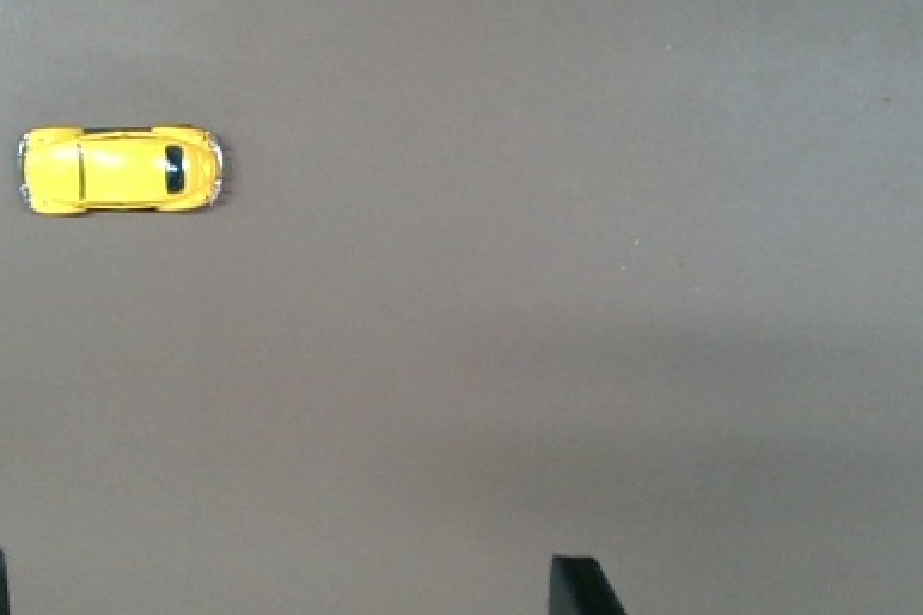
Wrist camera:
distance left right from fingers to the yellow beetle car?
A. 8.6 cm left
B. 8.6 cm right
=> A
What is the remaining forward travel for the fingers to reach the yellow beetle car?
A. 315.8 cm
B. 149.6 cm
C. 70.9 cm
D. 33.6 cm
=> D
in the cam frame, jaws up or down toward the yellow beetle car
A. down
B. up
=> B
